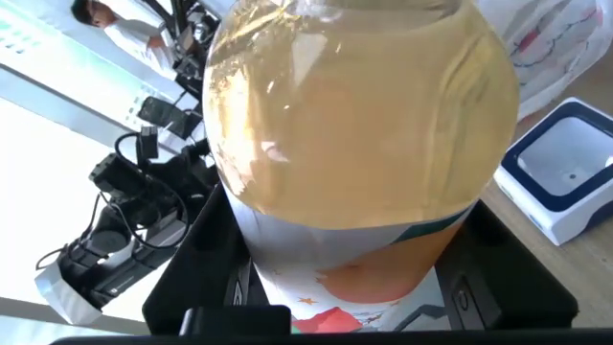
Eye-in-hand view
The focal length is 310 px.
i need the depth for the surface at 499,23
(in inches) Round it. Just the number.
18
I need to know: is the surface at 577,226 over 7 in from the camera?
Yes
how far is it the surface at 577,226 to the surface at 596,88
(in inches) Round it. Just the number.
7
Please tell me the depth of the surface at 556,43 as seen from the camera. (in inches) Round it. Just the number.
17
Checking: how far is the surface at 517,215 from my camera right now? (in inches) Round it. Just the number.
14
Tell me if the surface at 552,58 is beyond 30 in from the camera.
No
